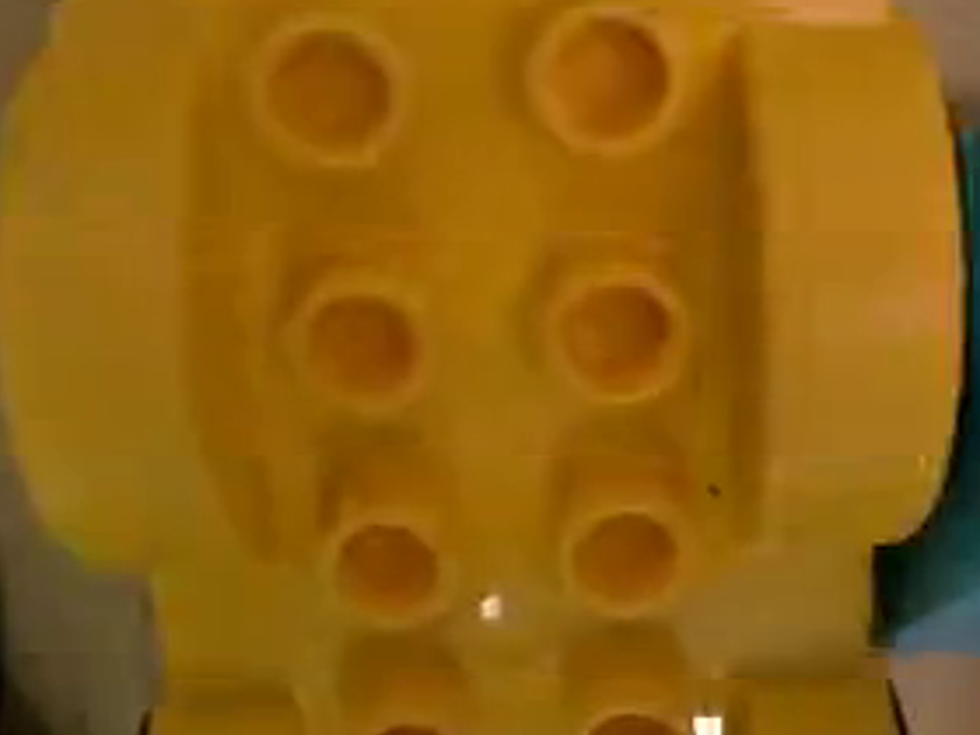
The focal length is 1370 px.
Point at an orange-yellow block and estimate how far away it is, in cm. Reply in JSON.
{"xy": [477, 306], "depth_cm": 8.6}
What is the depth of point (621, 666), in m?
0.095
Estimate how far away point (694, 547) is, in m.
0.088
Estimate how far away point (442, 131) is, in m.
0.084
